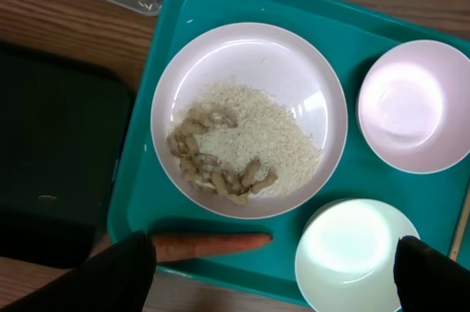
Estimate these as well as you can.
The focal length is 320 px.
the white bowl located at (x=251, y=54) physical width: 19 centimetres.
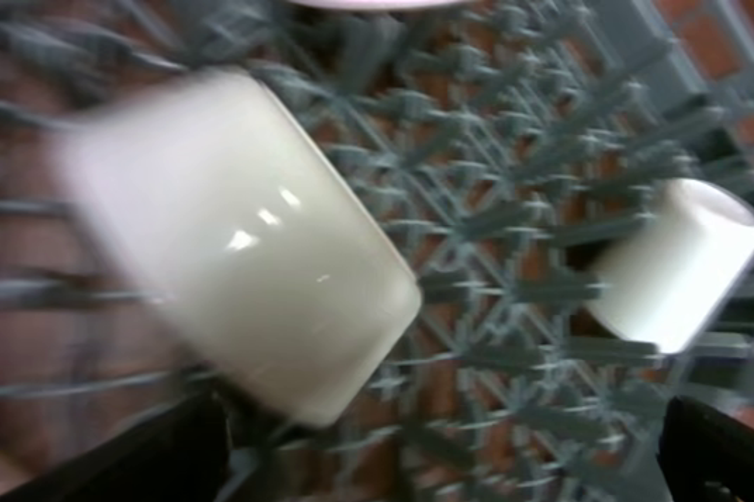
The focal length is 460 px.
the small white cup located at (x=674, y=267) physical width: 6 centimetres.
